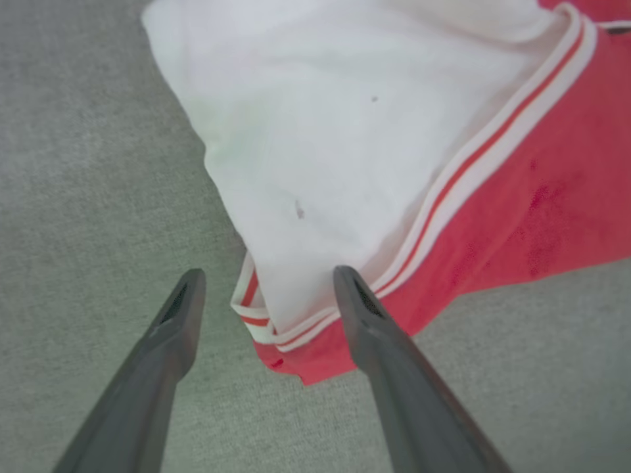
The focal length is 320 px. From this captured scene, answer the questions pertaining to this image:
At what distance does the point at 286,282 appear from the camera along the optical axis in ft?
0.391

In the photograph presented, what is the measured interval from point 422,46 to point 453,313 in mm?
109

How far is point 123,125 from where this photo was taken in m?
0.116

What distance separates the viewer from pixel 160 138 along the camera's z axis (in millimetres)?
119

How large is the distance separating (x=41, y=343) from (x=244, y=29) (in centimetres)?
14.5

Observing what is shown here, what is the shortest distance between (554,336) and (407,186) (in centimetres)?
10.9

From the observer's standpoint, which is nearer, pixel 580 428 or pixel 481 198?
pixel 481 198

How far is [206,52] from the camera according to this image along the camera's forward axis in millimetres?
105

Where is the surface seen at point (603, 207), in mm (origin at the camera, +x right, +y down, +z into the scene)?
(117, -12, 141)

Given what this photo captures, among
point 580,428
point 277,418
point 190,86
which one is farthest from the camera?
point 580,428

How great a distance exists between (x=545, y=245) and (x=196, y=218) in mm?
142

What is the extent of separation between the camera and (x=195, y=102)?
0.353ft

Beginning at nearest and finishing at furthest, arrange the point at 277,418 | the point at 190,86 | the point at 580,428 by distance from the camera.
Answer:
the point at 190,86 < the point at 277,418 < the point at 580,428

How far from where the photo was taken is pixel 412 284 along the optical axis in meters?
0.129

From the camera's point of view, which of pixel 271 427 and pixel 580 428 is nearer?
pixel 271 427

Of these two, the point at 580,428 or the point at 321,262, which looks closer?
the point at 321,262

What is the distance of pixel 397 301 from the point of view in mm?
129

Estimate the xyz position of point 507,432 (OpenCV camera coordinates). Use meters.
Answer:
(0.096, 0.098, 0.171)

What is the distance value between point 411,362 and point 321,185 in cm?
6.7

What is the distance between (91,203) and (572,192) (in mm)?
192

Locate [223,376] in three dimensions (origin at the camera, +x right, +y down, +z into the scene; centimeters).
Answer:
(-3.9, 5.9, 13.2)

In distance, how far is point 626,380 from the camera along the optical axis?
18.1cm

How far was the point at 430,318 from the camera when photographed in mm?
136
